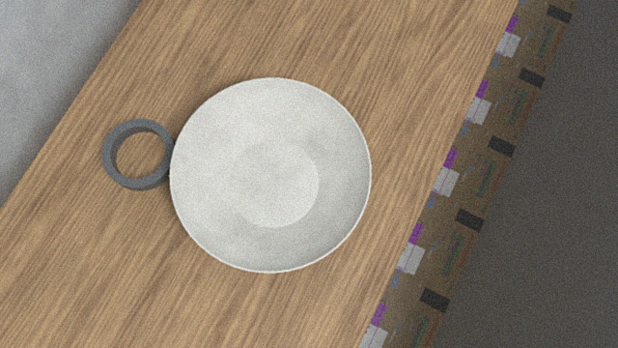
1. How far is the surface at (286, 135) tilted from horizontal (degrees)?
approx. 39 deg
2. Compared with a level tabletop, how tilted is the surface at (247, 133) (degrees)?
approx. 40 deg
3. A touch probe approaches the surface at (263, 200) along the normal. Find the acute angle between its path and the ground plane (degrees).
approx. 90 deg
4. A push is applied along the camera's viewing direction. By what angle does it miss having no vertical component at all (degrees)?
approx. 75 deg
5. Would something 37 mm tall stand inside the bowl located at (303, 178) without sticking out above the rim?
yes
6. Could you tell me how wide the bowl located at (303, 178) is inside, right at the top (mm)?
approx. 256 mm
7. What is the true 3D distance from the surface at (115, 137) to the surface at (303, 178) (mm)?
approx. 270 mm
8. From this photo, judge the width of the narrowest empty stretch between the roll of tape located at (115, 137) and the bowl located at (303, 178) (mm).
approx. 36 mm
